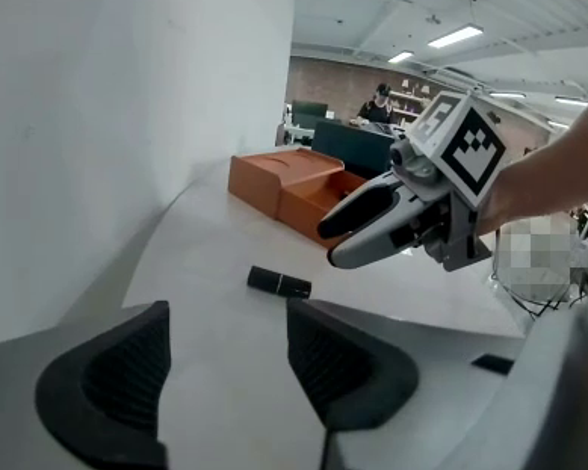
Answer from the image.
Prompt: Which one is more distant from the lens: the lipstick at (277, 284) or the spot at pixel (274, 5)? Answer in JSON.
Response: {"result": "spot at pixel (274, 5)"}

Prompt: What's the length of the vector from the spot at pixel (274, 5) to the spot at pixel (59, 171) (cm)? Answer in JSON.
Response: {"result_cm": 126.1}

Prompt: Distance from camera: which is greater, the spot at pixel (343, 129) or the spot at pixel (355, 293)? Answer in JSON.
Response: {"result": "spot at pixel (343, 129)"}

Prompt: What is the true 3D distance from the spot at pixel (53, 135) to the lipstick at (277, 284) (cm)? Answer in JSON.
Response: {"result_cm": 27.8}

